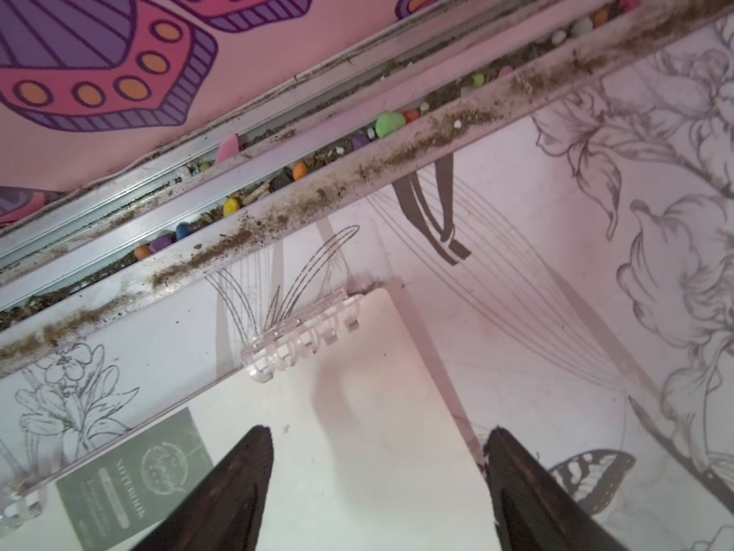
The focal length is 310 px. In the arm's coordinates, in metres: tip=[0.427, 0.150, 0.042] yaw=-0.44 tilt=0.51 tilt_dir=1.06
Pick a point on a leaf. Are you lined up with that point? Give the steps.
Leaf: pixel (45, 425)
Where the gripper would land: (379, 413)
Gap right in the image ≈ -0.135 m
Gap up in the image ≈ -0.006 m
Image right, in the arm's axes = (cos(yaw), sin(yaw)) = (cos(-0.44), sin(-0.44)) = (0.905, -0.426)
Image up, in the arm's axes = (-sin(yaw), cos(yaw)) = (0.426, 0.905)
Move = gap right × image right + gap up × image up = -0.135 × (0.905, -0.426) + (-0.006) × (0.426, 0.905) = (-0.125, 0.052) m
Goal = tip + move = (0.427, 0.150) + (-0.125, 0.052) = (0.302, 0.202) m
Distance to move = √((-0.125)² + 0.052²) = 0.135 m
Lined up (within 0.02 m)? 0.135 ≥ 0.02, so no
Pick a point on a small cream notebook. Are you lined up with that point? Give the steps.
Small cream notebook: pixel (375, 479)
Where the gripper would land: (379, 413)
Gap right in the image ≈ -0.001 m
Gap up in the image ≈ -0.025 m
Image right, in the arm's axes = (cos(yaw), sin(yaw)) = (cos(-0.44), sin(-0.44)) = (0.905, -0.426)
Image up, in the arm's axes = (-sin(yaw), cos(yaw)) = (0.426, 0.905)
Move = gap right × image right + gap up × image up = -0.001 × (0.905, -0.426) + (-0.025) × (0.426, 0.905) = (-0.012, -0.022) m
Goal = tip + move = (0.427, 0.150) + (-0.012, -0.022) = (0.415, 0.128) m
Distance to move = √((-0.012)² + (-0.022)²) = 0.025 m
Lined up (within 0.02 m)? 0.025 ≥ 0.02, so no
